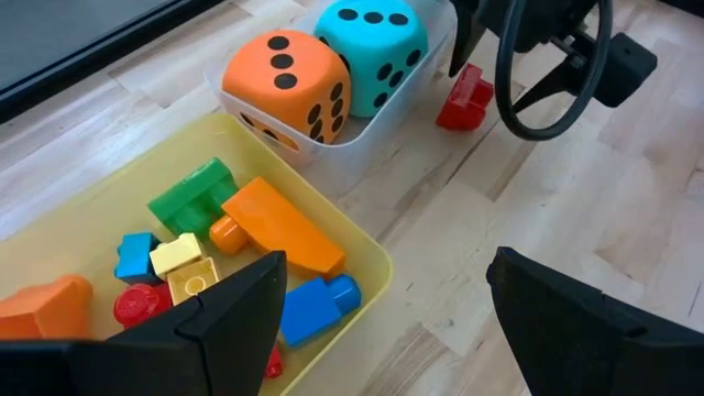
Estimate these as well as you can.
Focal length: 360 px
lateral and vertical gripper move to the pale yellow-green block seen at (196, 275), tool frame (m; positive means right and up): -0.121, -0.077
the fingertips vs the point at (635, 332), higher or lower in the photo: higher
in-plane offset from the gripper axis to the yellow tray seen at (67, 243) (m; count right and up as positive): -0.215, -0.059
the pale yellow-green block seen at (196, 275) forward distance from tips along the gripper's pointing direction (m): 0.117
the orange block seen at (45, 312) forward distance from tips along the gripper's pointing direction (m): 0.077
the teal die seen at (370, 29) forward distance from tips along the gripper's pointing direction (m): 0.227
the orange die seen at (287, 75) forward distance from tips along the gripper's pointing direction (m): 0.182
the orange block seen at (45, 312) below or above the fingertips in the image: below
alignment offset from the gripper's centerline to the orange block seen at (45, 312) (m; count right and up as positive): -0.194, -0.078
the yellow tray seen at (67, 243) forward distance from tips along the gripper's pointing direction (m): 0.128
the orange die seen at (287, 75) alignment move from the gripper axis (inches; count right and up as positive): -2.4, 2.1
